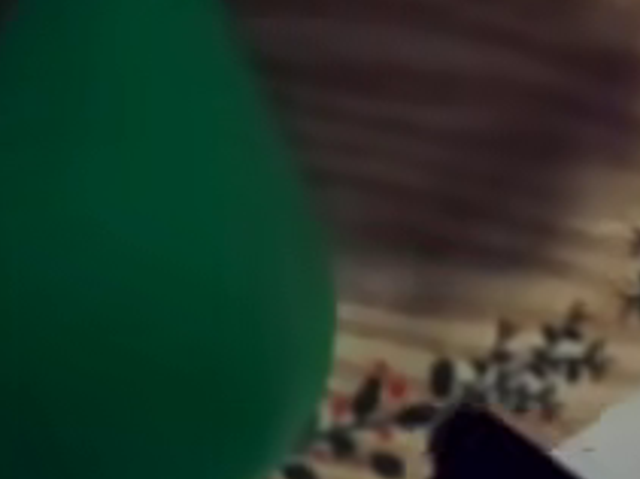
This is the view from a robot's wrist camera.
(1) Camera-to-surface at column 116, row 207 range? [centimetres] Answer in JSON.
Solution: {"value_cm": 13.0}
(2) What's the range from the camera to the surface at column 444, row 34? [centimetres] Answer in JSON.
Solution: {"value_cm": 18.1}
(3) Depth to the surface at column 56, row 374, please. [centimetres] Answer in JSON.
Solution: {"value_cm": 13.1}
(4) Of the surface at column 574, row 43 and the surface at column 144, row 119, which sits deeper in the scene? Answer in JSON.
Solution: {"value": "surface at column 574, row 43"}
